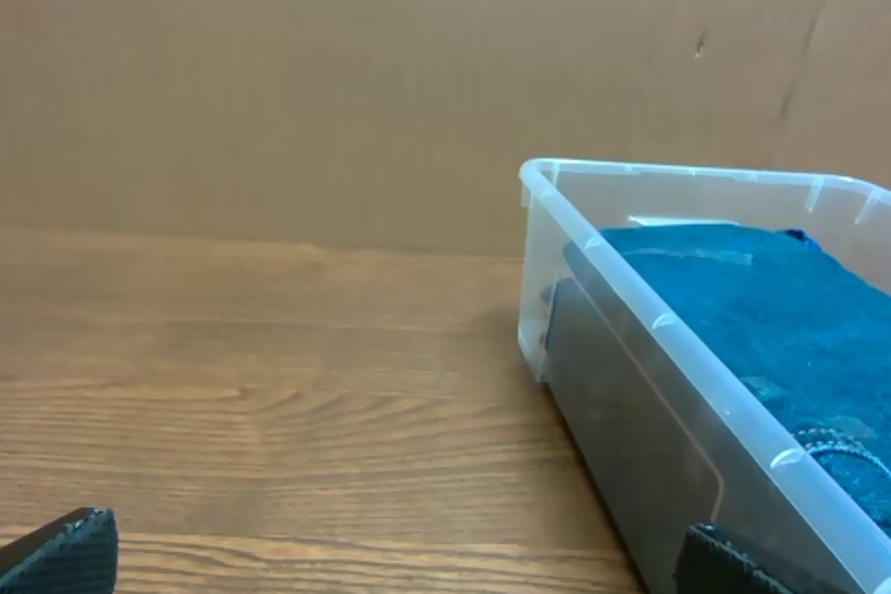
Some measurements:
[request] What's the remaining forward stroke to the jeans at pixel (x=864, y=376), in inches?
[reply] Still 5.9 inches.
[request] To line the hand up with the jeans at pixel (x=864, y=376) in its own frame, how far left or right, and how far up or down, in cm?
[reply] Shift 19.8 centimetres to the right and 5.6 centimetres down.
